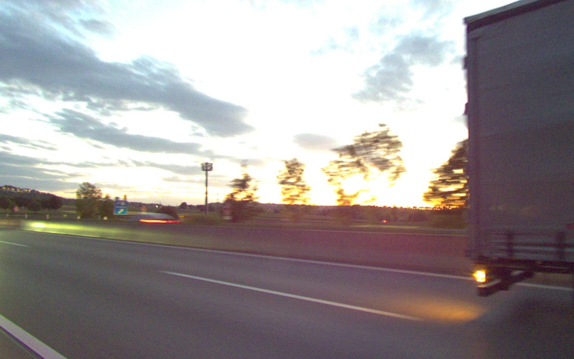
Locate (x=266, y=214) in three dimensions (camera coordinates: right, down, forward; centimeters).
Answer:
(-254, 428, 5180)

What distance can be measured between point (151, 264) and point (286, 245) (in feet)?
13.2

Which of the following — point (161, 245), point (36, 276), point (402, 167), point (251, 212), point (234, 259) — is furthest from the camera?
point (251, 212)

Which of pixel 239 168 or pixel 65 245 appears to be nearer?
pixel 65 245

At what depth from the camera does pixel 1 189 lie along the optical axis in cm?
5247

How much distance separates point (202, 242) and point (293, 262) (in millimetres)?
5784

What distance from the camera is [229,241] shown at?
15229 mm

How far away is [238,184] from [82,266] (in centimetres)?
3921

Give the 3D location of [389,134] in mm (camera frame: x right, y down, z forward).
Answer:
(8750, -3791, 34850)

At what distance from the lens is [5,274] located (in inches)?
405

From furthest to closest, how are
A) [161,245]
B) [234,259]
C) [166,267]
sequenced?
[161,245], [234,259], [166,267]

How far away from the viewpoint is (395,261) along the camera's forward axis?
1018cm

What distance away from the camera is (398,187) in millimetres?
35632

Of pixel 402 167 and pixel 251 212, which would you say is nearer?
pixel 402 167

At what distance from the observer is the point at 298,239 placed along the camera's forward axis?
12758mm

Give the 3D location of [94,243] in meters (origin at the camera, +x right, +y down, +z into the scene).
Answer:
(-9.19, 3.02, 20.15)

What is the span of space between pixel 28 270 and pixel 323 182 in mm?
31396

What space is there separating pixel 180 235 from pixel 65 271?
23.0 ft

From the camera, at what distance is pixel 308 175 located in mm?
45511

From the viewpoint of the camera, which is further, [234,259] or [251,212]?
[251,212]

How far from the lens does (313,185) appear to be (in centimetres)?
4516

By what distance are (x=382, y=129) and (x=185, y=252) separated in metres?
25.5

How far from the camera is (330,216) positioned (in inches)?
1579
